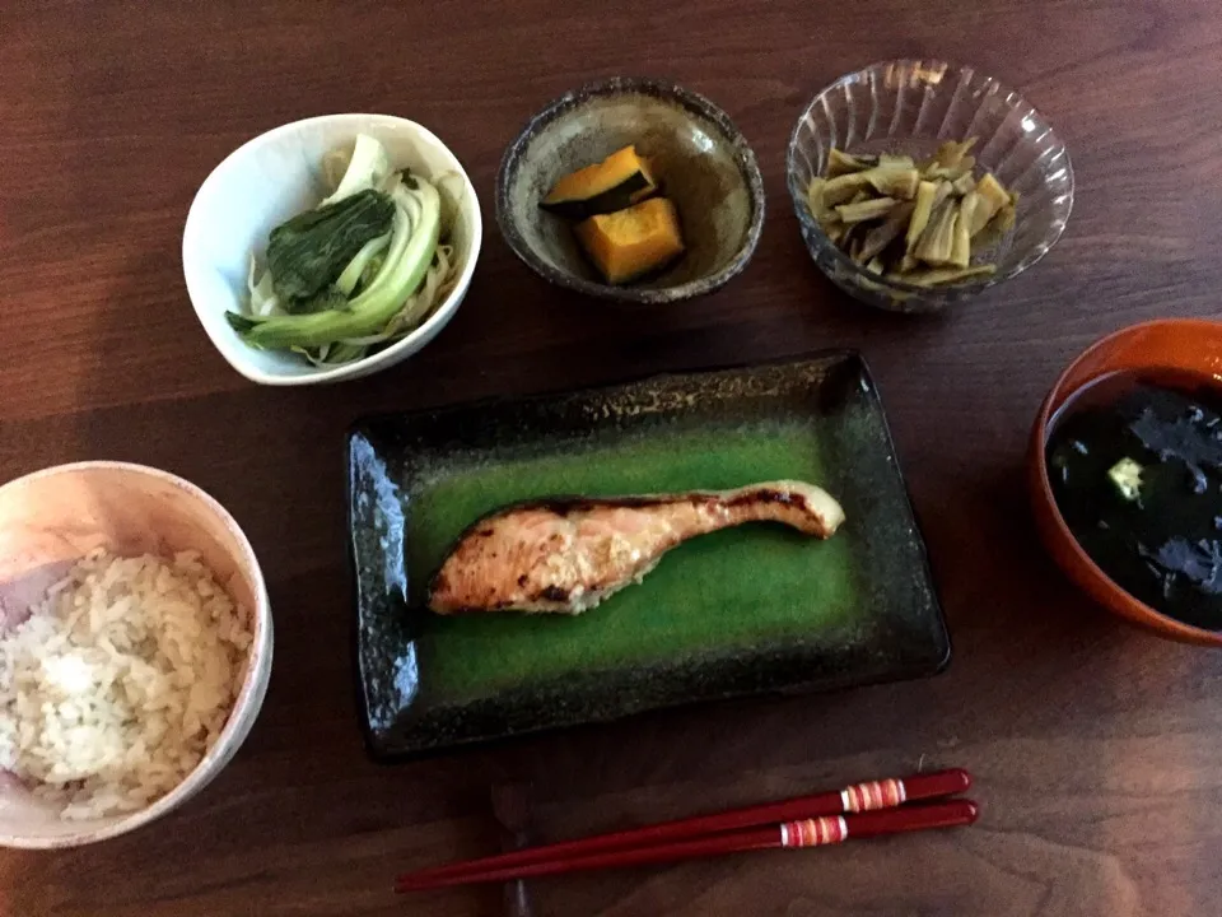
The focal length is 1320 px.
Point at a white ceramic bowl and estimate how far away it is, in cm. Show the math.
Location: (287, 194)
Endpoints: (187, 293), (452, 153)
Apparent span = sqrt((452 - 187)**2 + (293 - 153)**2) = 300 px
Actual span ~ 11.6 cm
Distance = focal length * actual span / apparent span = 1320 * 11.6 / 300 = 51.0 cm
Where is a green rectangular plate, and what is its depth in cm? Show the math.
Location: (675, 606)
Endpoints: (359, 591), (909, 520)
Apparent span = sqrt((909 - 359)**2 + (591 - 520)**2) = 555 px
Actual span ~ 21.1 cm
Distance = focal length * actual span / apparent span = 1320 * 21.1 / 555 = 50.2 cm
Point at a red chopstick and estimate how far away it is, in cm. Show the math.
Location: (731, 841)
Endpoints: (395, 887), (975, 810)
Apparent span = sqrt((975 - 395)**2 + (887 - 810)**2) = 585 px
Actual span ~ 20.5 cm
Distance = focal length * actual span / apparent span = 1320 * 20.5 / 585 = 46.3 cm
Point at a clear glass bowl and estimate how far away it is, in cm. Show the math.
Location: (917, 134)
Endpoints: (792, 136), (1072, 192)
Apparent span = sqrt((1072 - 792)**2 + (192 - 136)**2) = 286 px
Actual span ~ 12.0 cm
Distance = focal length * actual span / apparent span = 1320 * 12.0 / 286 = 55.4 cm
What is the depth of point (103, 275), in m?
0.545
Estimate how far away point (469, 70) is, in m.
0.584
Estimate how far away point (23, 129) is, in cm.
57.0
